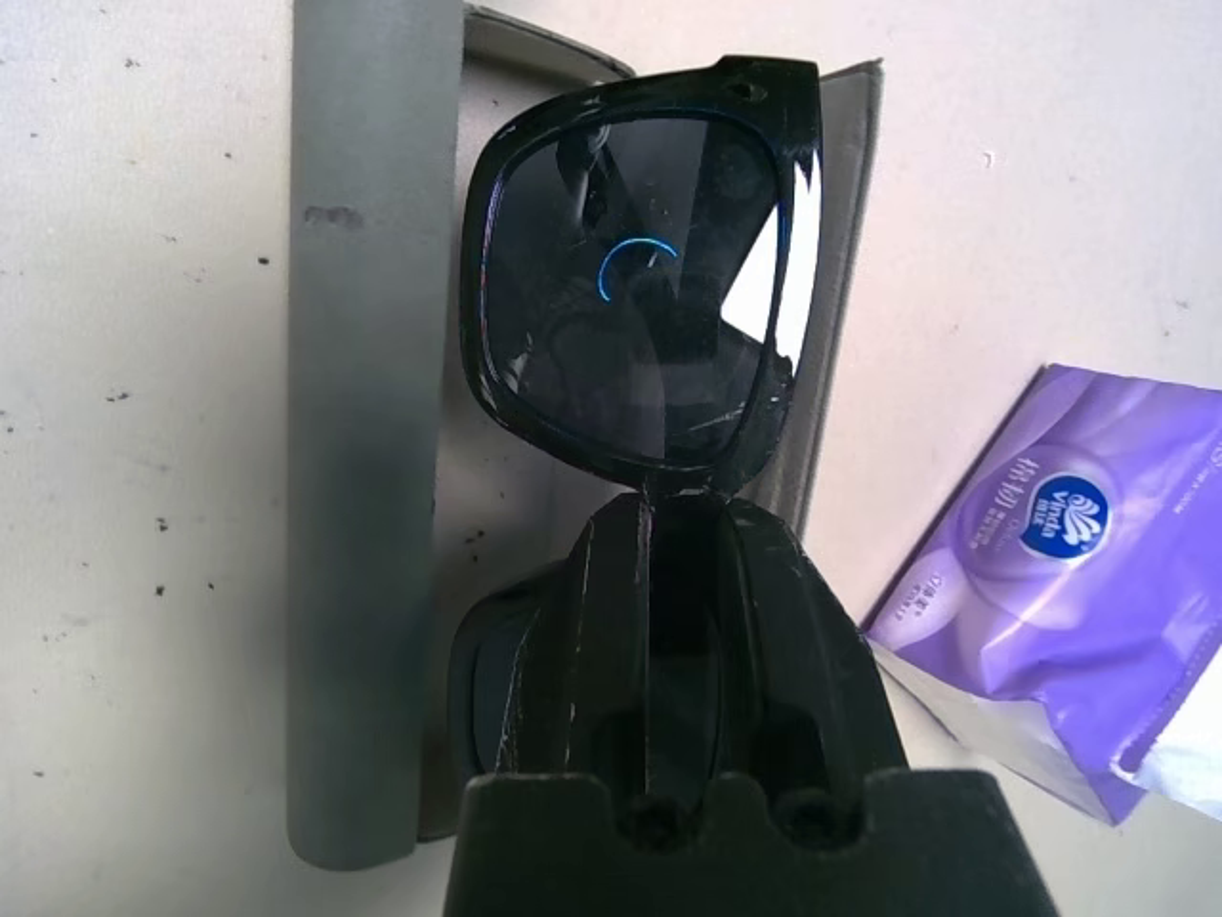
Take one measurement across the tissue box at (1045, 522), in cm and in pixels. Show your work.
Real size ~ 13.8 cm
Edges: (1045, 371), (1045, 788)
Apparent size = 788 - 371 = 417 px
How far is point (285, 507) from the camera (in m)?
0.138
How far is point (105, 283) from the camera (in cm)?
11.4
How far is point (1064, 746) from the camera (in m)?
0.209
